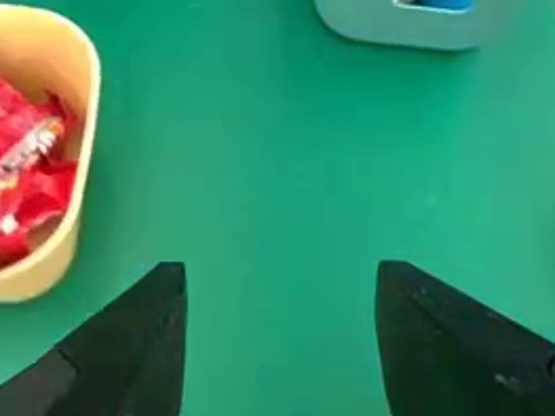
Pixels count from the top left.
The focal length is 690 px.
**Question:** From this vantage point, how far off is the surface at (518, 307) in cm?
**Answer:** 29.0

**Question:** Tell me which of the surface at (167, 60) and the surface at (321, 357) sits nearer to the lens.
**Answer:** surface at (321, 357)

**Question:** Roughly how much farther back than the surface at (77, 262) is the surface at (205, 100) in cm?
**Answer:** 4.1

